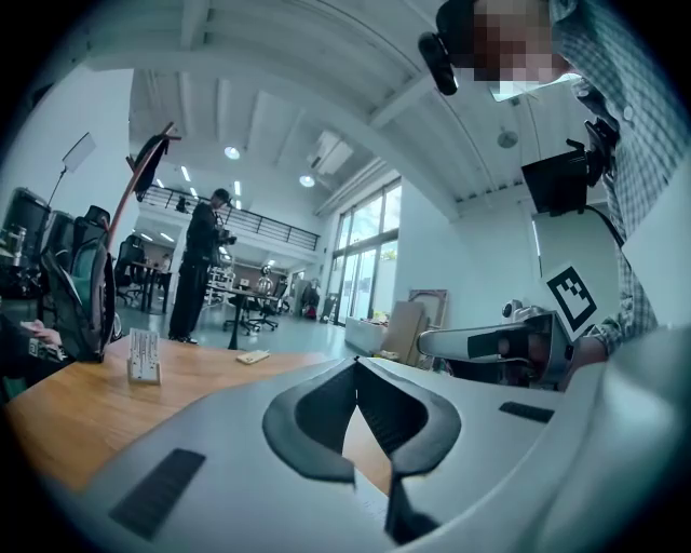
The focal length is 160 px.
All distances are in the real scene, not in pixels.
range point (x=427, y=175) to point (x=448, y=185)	56.2 cm.
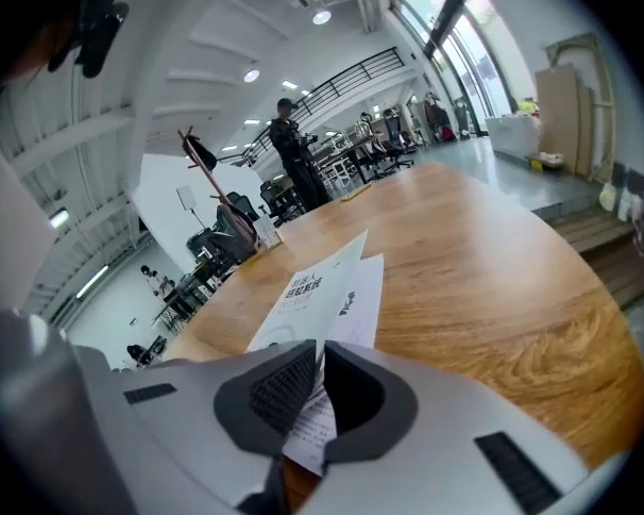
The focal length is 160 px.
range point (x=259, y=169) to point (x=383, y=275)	664.5 cm.
